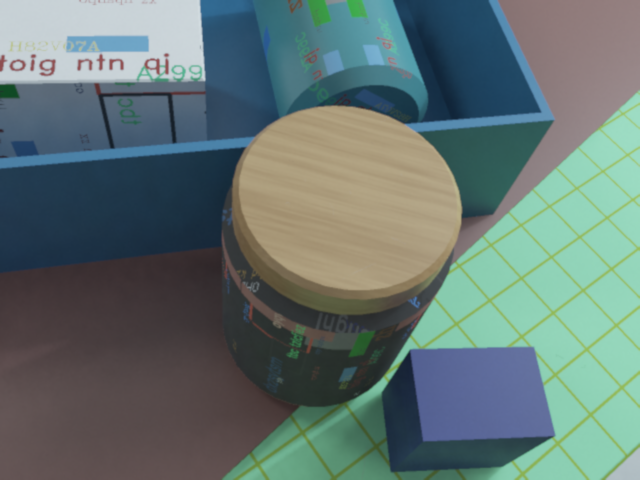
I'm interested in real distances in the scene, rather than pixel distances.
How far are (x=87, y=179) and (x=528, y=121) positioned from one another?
17.9 centimetres

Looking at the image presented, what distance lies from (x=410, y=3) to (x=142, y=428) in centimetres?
29.2

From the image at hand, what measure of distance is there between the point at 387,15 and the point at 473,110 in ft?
0.227

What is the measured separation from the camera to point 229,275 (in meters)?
0.225

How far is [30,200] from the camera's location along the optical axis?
0.836 feet

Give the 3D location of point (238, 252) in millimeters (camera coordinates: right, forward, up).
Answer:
(-26, 214, -4)

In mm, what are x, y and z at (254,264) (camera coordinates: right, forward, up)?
(-20, 204, -8)

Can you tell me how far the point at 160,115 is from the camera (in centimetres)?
27.8

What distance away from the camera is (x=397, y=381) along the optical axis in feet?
0.869

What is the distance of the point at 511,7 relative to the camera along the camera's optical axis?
0.431 metres

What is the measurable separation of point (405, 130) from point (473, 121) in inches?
2.38

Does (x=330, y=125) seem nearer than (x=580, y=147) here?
Yes

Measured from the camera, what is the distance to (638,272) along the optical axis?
34.2cm

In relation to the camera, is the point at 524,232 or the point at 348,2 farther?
the point at 524,232

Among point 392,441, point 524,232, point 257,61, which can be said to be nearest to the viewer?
point 392,441

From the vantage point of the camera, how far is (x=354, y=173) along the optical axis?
21.4 centimetres

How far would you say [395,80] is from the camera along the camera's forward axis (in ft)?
0.959
